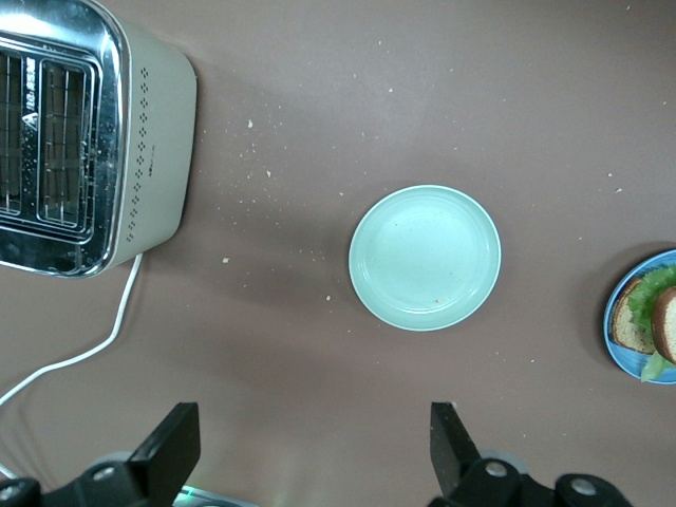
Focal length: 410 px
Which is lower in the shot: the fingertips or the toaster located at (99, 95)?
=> the fingertips
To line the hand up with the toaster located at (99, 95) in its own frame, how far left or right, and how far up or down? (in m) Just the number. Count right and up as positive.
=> -0.193, 0.182
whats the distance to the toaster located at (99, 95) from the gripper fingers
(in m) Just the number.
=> 0.327
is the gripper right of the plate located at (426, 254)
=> no
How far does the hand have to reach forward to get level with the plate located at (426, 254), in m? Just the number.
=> 0.393
